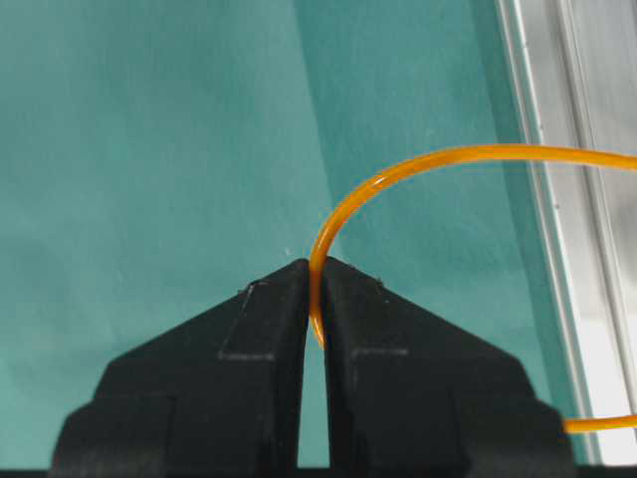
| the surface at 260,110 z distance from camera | 11 in |
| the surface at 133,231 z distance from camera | 11 in |
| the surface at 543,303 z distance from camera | 11 in |
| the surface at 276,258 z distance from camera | 11 in |
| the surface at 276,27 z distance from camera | 11 in |
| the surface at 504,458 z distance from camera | 3 in |
